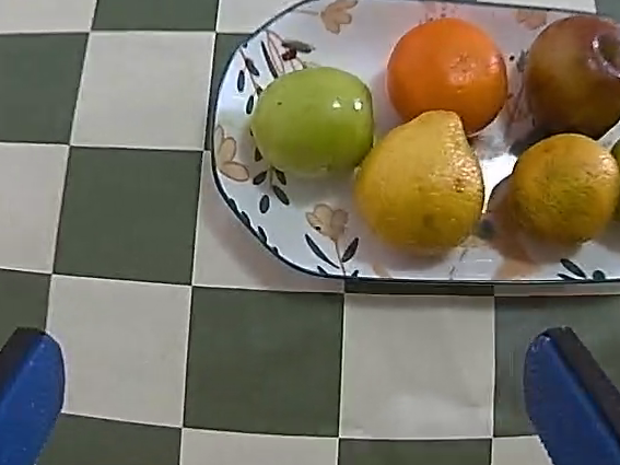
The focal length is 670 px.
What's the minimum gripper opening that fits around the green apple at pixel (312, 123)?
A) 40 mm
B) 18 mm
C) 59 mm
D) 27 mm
C) 59 mm
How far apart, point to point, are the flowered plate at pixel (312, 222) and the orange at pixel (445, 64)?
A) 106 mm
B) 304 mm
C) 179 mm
A) 106 mm
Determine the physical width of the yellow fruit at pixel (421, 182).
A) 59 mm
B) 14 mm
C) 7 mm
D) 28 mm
A) 59 mm
